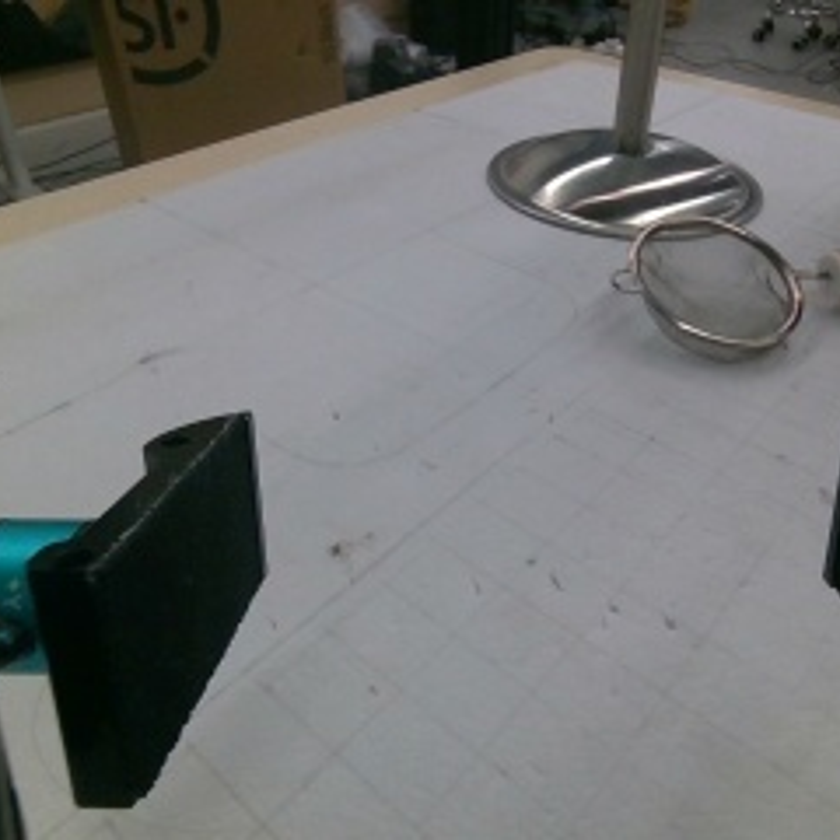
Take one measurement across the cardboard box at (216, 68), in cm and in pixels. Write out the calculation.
Actual size ~ 52.8 cm
Edges: (101, 83), (337, 54)
Size in the image = sqrt((337 - 101)**2 + (83 - 54)**2) = 238 px
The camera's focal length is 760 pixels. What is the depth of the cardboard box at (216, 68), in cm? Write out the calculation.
Depth = focal length * actual size / size in the image = 760 * 52.8 / 238 = 168.6 cm
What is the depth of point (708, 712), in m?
0.17
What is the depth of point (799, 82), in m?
2.78
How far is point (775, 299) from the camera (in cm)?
30.9
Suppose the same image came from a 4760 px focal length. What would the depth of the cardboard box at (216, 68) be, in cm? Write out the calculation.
Depth = focal length * actual size / size in the image = 4760 * 52.8 / 238 = 1056.0 cm
